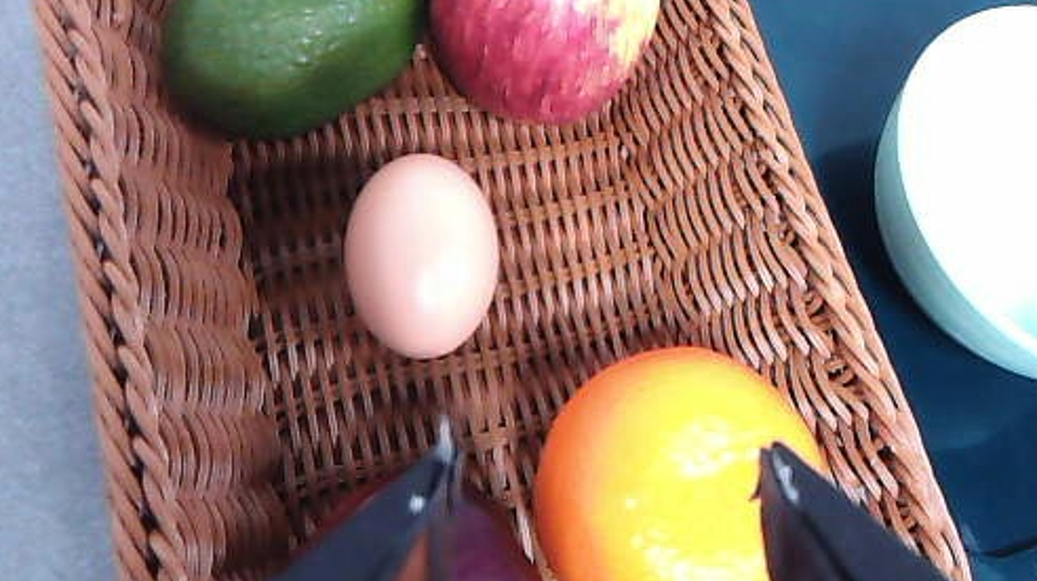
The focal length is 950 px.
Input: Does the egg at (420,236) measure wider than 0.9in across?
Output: Yep.
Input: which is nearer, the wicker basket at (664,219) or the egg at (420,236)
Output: The egg.
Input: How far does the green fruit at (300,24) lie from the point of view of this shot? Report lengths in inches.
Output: 10.4in.
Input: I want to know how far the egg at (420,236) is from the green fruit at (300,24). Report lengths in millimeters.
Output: Estimated: 67mm.
